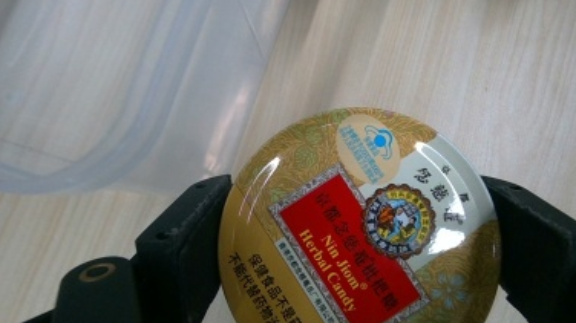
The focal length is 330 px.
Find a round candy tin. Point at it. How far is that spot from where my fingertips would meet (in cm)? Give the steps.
Where the fingertips would meet: pixel (351, 196), depth ≈ 11.4 cm
Round candy tin: pixel (360, 254), depth ≈ 7.8 cm
Ahead = object depth - fingertip depth = 7.8 - 11.4 = -3.6 cm
Right of the fingertips ≈ -0.1 cm
Down from the fingertips ≈ 1.1 cm
Distance = √(ahead² + right² + down²) = √((-3.6)² + (-0.1)² + 1.1²) = 3.8 cm
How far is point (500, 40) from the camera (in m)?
0.206
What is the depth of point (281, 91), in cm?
20.6
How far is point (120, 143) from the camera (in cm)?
20.4
